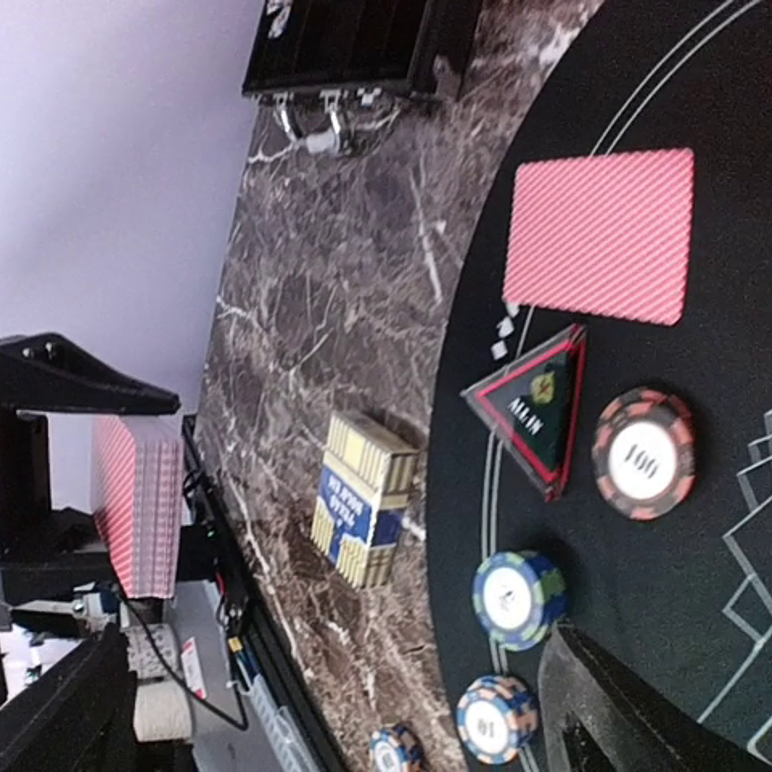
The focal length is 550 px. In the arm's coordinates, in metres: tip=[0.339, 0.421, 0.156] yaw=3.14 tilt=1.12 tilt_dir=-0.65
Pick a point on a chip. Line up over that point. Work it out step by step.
Chip: pixel (645, 430)
Where the gripper would land: (669, 557)
Offset right in the image ≈ -0.003 m
Offset up in the image ≈ 0.045 m
Image right, in the arm's axes = (cos(yaw), sin(yaw)) = (cos(3.14), sin(3.14)) = (-1.000, 0.002)
Image up, in the arm's axes = (-sin(yaw), cos(yaw)) = (-0.002, -1.000)
Move = offset right × image right + offset up × image up = -0.003 × (-1.000, 0.002) + 0.045 × (-0.002, -1.000) = (0.003, -0.045) m
Goal = tip + move = (0.339, 0.421) + (0.003, -0.045) = (0.342, 0.376) m
Length of the move = √(0.003² + (-0.045)²) = 0.045 m
Lined up before the move (within 0.02 m)? 0.045 ≥ 0.02, so no
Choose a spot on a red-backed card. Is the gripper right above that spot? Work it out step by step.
Red-backed card: pixel (599, 245)
Where the gripper would land: (669, 557)
Offset right in the image ≈ -0.020 m
Offset up in the image ≈ 0.118 m
Image right, in the arm's axes = (cos(yaw), sin(yaw)) = (cos(3.14), sin(3.14)) = (-1.000, 0.002)
Image up, in the arm's axes = (-sin(yaw), cos(yaw)) = (-0.002, -1.000)
Move = offset right × image right + offset up × image up = -0.020 × (-1.000, 0.002) + 0.118 × (-0.002, -1.000) = (0.020, -0.118) m
Goal = tip + move = (0.339, 0.421) + (0.020, -0.118) = (0.359, 0.303) m
Length of the move = √(0.020² + (-0.118)²) = 0.120 m
Lined up (within 0.02 m)? 0.120 ≥ 0.02, so no
